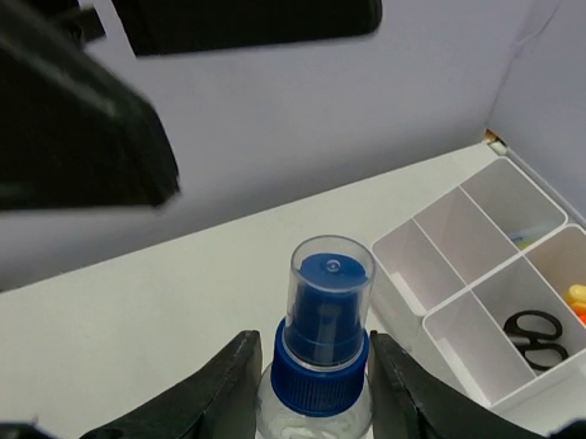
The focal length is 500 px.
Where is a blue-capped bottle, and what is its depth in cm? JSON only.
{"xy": [312, 392], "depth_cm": 11.0}
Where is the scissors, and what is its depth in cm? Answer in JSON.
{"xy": [538, 341], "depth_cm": 43.6}
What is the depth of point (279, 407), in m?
0.118
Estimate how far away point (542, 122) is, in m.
0.636
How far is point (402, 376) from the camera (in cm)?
10.3
